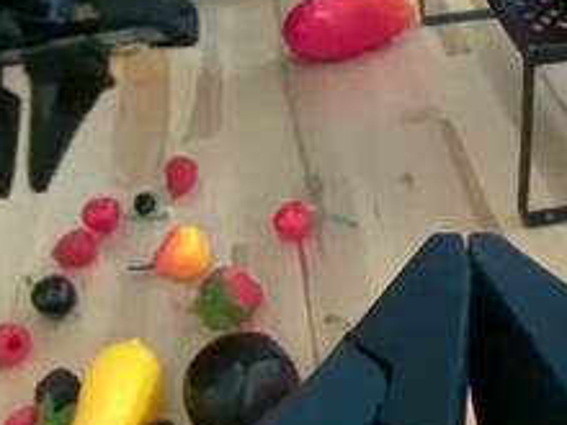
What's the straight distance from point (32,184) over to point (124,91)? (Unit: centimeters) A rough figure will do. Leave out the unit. 28
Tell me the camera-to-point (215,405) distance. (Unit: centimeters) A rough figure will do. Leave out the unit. 41
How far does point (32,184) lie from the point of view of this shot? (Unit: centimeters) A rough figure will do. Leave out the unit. 47
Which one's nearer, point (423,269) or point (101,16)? point (423,269)
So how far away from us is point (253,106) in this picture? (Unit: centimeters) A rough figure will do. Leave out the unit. 69
